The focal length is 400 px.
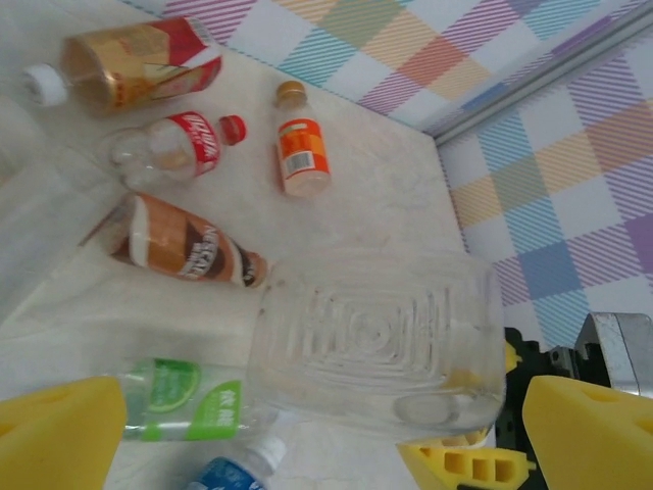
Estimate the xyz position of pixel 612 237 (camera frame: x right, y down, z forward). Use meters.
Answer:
(0.478, -0.015, 0.649)

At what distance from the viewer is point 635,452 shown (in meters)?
0.062

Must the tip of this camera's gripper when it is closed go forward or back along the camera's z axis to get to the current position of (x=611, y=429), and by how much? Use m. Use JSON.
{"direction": "back", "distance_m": 0.026}

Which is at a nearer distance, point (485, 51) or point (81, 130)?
point (81, 130)

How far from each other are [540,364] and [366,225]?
38.4cm

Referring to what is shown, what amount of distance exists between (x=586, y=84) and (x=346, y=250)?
1.754 feet

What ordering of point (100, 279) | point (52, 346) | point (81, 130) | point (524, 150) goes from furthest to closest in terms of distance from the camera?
point (524, 150) > point (81, 130) > point (100, 279) > point (52, 346)

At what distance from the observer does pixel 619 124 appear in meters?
0.651

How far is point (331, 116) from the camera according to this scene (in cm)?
62.8

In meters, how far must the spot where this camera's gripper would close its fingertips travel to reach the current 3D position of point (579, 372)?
0.194

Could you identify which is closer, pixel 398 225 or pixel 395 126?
pixel 398 225

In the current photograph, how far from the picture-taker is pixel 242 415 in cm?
31.4

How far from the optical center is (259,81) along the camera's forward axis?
1.779 feet

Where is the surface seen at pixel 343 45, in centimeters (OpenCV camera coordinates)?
(3.3, -29.1, 57.8)

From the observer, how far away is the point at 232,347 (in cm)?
38.9

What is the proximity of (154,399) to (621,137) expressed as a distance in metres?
0.767

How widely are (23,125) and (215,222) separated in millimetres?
184

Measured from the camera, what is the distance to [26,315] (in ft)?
0.947

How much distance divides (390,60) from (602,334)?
56.1 cm

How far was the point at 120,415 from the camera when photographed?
9.3cm

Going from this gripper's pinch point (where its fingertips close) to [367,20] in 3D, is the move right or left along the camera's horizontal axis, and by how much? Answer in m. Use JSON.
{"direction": "right", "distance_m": 0.064}

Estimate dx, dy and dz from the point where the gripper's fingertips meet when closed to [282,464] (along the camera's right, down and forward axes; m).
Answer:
(-0.038, 0.175, 0.290)

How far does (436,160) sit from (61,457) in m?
0.839

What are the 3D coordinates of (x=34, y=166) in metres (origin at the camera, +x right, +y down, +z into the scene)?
(-0.198, -0.055, 0.273)

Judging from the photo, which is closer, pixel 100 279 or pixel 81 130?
pixel 100 279

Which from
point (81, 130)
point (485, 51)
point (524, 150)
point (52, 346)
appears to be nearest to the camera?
point (52, 346)

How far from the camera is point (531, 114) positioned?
753 mm
